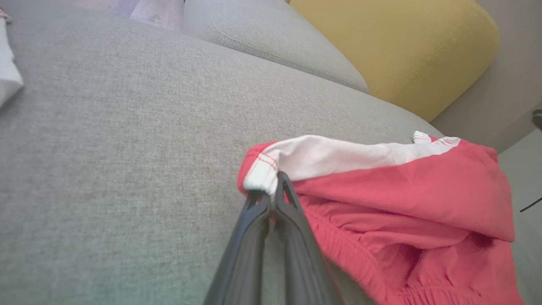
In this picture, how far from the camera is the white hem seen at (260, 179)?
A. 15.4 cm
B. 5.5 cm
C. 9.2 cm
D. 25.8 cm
C
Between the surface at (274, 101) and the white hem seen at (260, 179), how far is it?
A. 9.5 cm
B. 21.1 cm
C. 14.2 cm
C
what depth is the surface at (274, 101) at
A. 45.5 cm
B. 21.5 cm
B
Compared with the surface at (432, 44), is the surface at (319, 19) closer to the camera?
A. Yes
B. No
B
